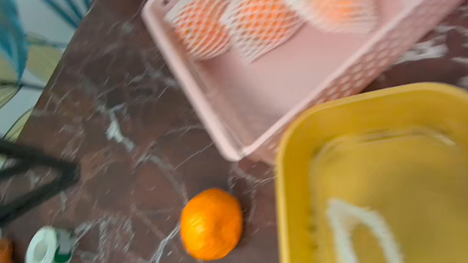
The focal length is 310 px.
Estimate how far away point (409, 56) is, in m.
0.321
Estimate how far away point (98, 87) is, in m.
0.518
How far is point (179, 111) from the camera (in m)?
0.425
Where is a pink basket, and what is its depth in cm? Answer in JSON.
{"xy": [248, 99], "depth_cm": 38.2}
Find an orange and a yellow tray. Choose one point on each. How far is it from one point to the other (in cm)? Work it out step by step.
Orange: at (211, 221), depth ≈ 29.2 cm
Yellow tray: at (410, 150), depth ≈ 28.5 cm
Difference across the image ≈ 19.5 cm
Depth difference = 29.2 - 28.5 = 0.7 cm
Total distance = sqrt(difference across the image^2 + depth difference^2) = sqrt(19.5^2 + 0.7^2) = 19.5 cm
